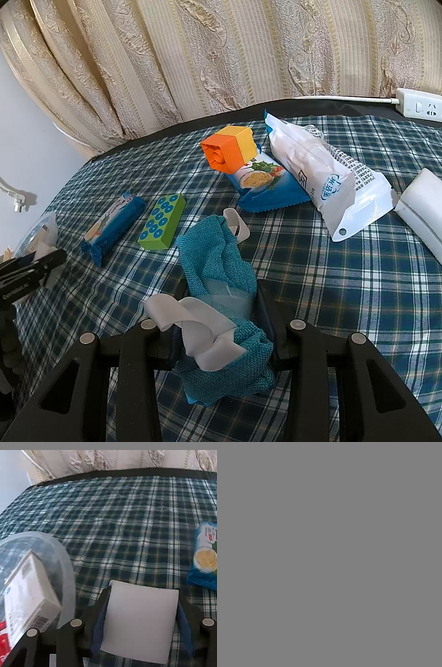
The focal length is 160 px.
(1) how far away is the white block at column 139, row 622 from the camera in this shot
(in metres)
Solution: Close to 0.089 metres.
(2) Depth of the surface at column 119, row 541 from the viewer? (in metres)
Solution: The surface at column 119, row 541 sits about 0.204 metres away.
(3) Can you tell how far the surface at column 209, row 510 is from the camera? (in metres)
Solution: Looks like 0.210 metres.
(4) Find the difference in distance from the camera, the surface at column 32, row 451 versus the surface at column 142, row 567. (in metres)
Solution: Roughly 0.173 metres farther from the camera.
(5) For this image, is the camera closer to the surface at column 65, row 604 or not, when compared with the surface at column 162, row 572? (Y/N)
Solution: Y
